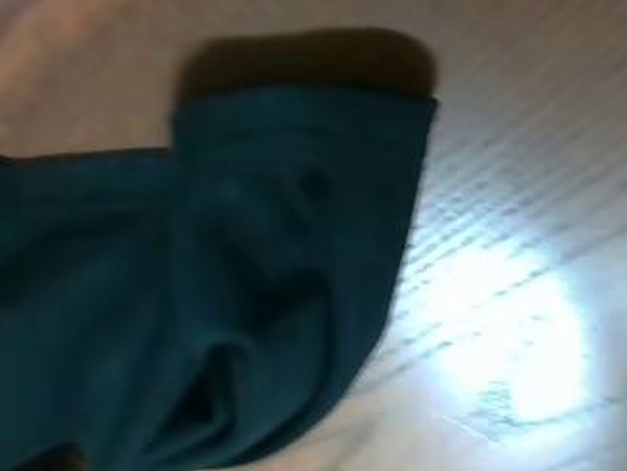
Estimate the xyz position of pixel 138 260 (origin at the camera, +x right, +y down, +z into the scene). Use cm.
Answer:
(-6.4, 1.0, 23.8)

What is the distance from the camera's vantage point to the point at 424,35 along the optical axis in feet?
0.641

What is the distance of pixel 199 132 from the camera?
216 mm

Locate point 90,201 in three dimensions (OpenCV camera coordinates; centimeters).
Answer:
(-8.1, -1.2, 24.0)

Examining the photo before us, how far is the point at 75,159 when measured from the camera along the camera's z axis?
23.8cm

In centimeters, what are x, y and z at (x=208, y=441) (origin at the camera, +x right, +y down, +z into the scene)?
(-4.1, 8.3, 25.1)

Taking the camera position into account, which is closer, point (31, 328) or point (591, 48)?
point (591, 48)

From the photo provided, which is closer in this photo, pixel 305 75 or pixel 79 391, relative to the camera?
pixel 305 75

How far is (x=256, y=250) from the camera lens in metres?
0.229

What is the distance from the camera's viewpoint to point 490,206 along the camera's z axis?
0.214 metres

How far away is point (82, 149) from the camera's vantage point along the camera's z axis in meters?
0.237

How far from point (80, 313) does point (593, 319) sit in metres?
0.196

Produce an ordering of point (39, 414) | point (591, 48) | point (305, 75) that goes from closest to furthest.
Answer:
1. point (591, 48)
2. point (305, 75)
3. point (39, 414)

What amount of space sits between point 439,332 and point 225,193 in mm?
97

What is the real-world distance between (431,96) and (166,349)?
13.6cm

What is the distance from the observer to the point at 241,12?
20.5 centimetres

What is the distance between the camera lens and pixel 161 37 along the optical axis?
8.42 inches

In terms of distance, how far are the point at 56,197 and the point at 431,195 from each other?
0.138 meters

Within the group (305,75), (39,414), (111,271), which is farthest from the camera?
(39,414)

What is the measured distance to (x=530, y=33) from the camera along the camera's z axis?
188 mm

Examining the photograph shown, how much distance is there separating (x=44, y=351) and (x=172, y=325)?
55mm

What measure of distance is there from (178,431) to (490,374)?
0.127 meters

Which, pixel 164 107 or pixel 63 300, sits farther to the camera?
pixel 63 300
